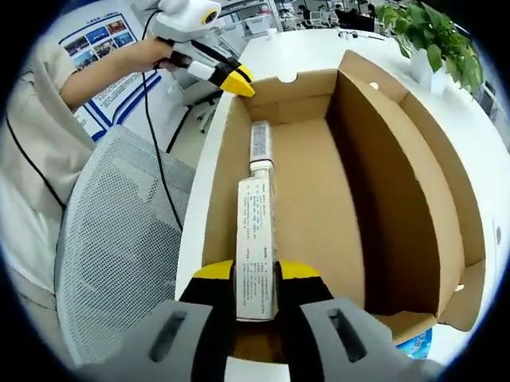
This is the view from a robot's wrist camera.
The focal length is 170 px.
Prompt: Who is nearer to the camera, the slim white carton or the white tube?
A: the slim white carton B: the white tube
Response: A

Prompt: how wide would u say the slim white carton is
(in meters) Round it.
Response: 0.03 m

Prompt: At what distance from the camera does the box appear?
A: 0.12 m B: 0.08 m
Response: A

